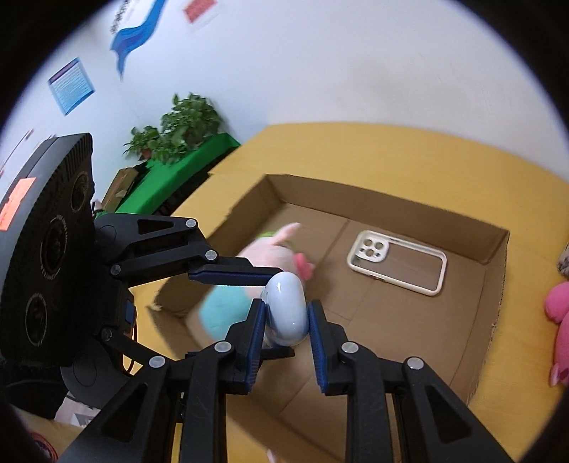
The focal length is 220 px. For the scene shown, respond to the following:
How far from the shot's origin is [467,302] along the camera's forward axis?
21.6cm

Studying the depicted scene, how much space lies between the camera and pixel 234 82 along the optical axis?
2.560 feet

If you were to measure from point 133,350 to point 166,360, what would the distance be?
3.9 cm

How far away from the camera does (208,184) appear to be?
2.318 feet

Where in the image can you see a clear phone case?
(397, 262)

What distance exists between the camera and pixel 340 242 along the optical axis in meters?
0.356

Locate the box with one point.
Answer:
[494,285]

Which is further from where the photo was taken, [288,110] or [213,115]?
[213,115]

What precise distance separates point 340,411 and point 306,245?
26.7 centimetres

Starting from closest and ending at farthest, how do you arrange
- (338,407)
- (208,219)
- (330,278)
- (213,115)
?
1. (338,407)
2. (330,278)
3. (208,219)
4. (213,115)

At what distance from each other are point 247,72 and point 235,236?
0.776 meters

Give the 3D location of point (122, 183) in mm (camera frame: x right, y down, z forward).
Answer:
(-1085, -416, 1108)

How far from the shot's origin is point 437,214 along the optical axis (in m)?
0.241

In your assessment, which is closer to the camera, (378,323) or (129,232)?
(129,232)

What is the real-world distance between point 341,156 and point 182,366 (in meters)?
0.584

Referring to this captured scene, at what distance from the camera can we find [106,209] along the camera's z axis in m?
1.059

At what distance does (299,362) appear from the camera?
0.853 feet

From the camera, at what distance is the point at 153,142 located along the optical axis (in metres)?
1.060

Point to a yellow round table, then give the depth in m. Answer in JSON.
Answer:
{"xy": [391, 157], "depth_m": 0.471}

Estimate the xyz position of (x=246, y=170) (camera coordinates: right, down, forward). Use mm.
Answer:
(-126, -243, 665)

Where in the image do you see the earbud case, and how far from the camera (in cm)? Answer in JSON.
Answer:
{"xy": [286, 313], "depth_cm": 10.3}
